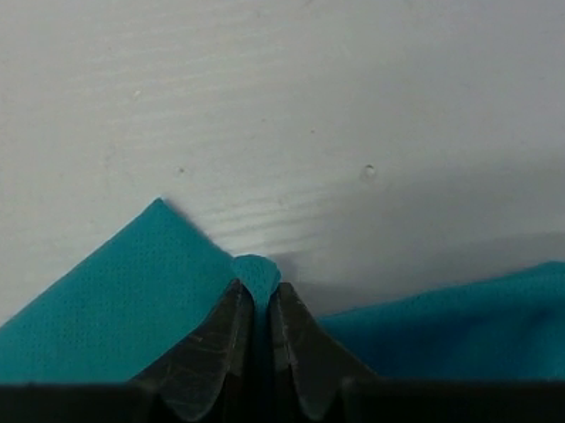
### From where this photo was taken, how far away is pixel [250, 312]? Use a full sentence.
The z-distance from the camera to pixel [250, 312] is 13.1 cm.

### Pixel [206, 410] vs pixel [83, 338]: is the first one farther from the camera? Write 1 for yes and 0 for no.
0

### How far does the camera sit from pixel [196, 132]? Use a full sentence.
Pixel [196, 132] lies at roughly 16.3 cm from the camera.

